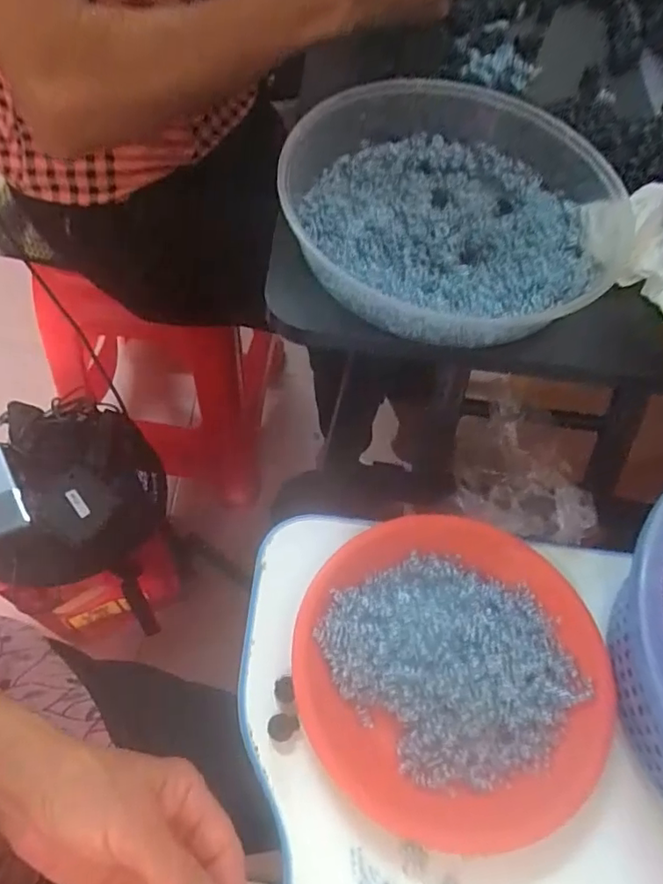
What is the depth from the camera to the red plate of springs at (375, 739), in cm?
35.4
